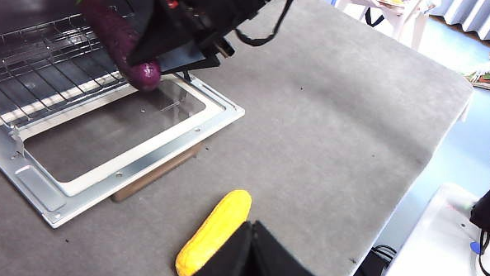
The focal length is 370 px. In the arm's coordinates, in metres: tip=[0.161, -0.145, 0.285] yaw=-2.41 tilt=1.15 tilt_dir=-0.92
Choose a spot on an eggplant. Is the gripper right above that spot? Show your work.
Eggplant: at (111, 29)
Spot straight below the gripper: below the picture
Gap right in the picture: about -0.141 m
Gap up in the picture: about 0.347 m
Picture right, in the arm's axes = (cos(yaw), sin(yaw)) = (cos(-2.41), sin(-2.41)) = (-0.744, -0.668)
Picture up, in the arm's axes = (-sin(yaw), cos(yaw)) = (0.668, -0.744)
Move = gap right * picture right + gap up * picture up = -0.141 * (-0.744, -0.668) + 0.347 * (0.668, -0.744) = (0.337, -0.164) m
Target = tip + move = (0.161, -0.145) + (0.337, -0.164) = (0.498, -0.309) m
Length of the move = sqrt(0.337^2 + (-0.164)^2) = 0.375 m
Lined up (within 0.02 m)? 0.375 >= 0.02, so no
